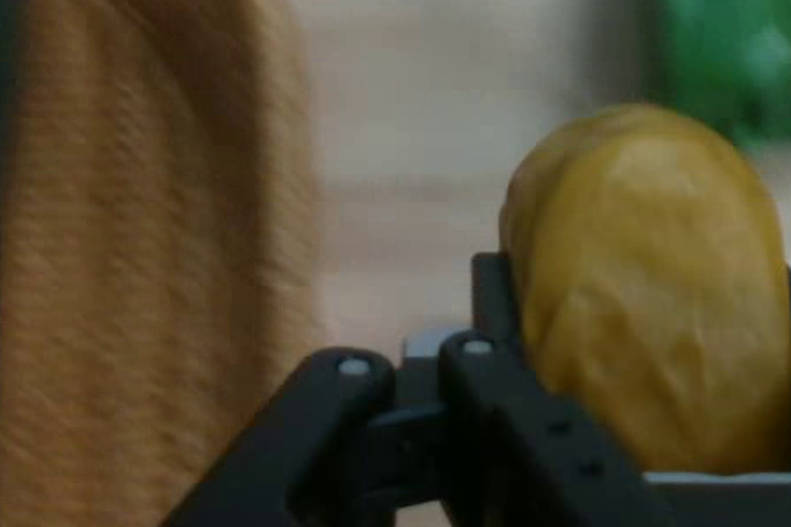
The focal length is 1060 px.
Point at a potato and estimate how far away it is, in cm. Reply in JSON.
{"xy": [647, 285], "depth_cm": 14.4}
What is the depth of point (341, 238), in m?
0.331
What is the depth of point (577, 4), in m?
0.346
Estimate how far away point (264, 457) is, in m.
0.114
